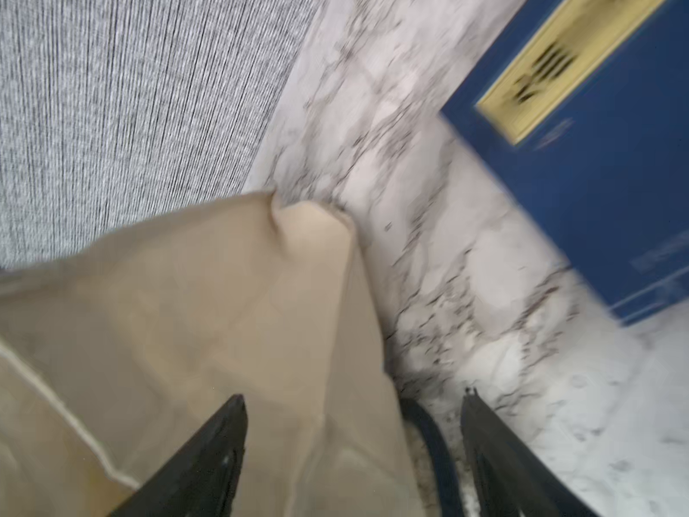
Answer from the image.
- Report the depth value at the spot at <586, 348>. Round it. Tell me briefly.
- About 14 cm from the camera.
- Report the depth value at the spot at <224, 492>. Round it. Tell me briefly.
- About 8 cm from the camera.
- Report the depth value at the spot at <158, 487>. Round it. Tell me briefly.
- About 6 cm from the camera.
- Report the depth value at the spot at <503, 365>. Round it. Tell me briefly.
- About 17 cm from the camera.
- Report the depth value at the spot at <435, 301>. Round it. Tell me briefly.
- About 21 cm from the camera.
